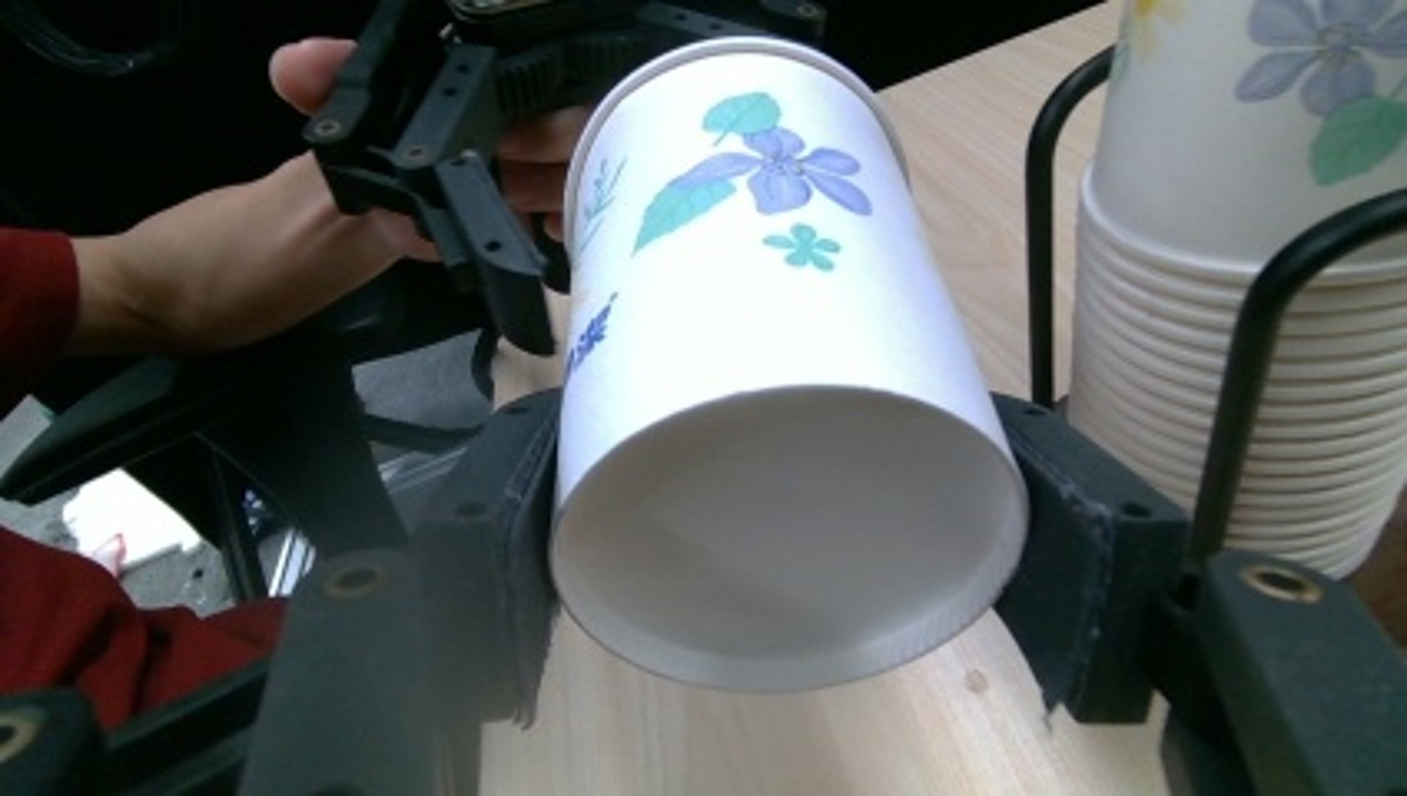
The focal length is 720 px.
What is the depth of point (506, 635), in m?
0.064
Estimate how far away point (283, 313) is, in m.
0.378
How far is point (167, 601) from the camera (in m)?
1.306
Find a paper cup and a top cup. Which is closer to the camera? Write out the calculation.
Paper cup: at (788, 535), depth: about 7.0 cm
Top cup: at (1252, 140), depth: about 11.7 cm
Comparison: 7.0 < 11.7
Closer: paper cup
